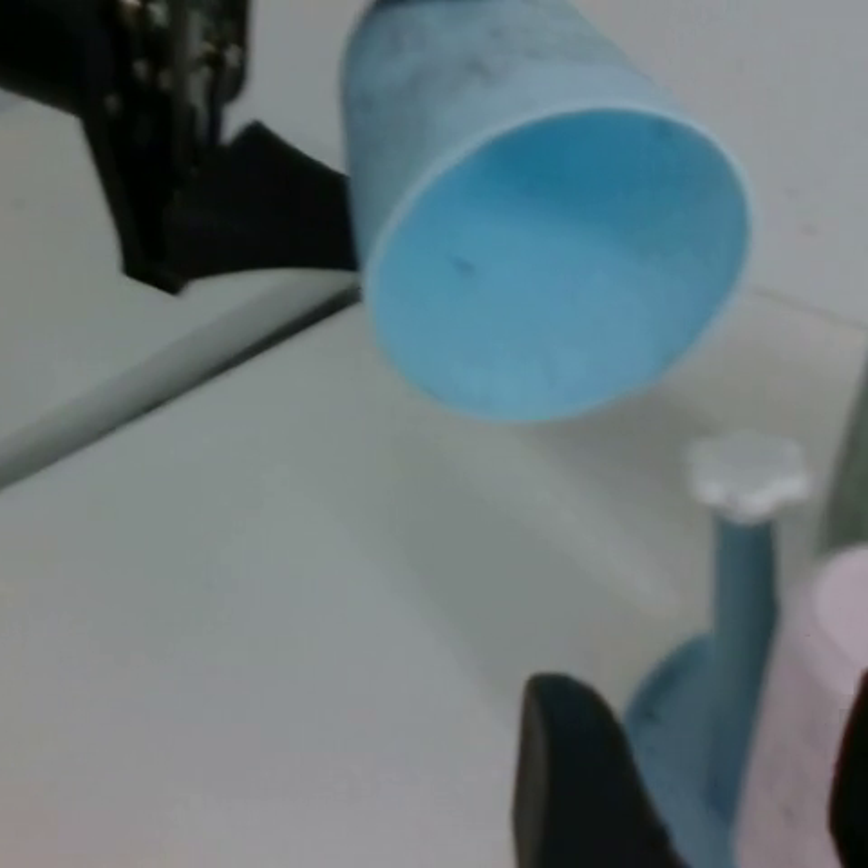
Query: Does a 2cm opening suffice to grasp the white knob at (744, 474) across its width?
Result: no
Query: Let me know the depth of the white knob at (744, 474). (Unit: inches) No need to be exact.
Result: 12
